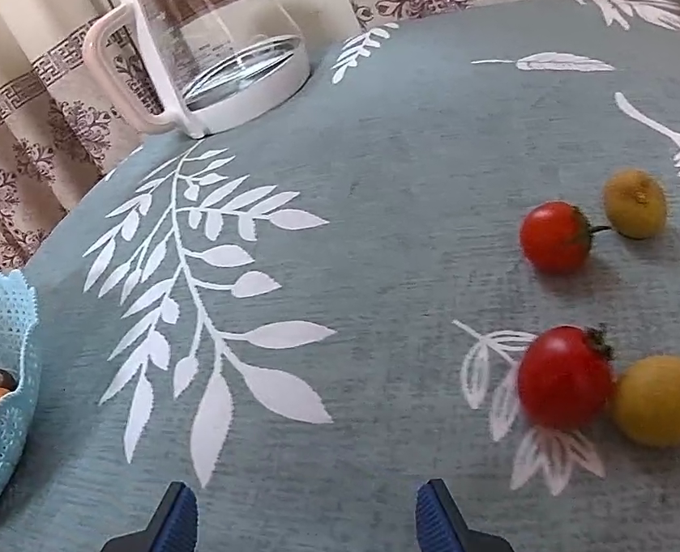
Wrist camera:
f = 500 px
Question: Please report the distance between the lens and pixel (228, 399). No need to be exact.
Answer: 19 centimeters

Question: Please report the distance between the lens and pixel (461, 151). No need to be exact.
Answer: 26 centimeters

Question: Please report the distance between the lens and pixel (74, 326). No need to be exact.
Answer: 28 centimeters

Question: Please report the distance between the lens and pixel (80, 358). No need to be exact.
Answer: 26 centimeters

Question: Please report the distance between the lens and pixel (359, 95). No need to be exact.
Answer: 37 centimeters

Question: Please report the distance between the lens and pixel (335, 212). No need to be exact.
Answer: 26 centimeters

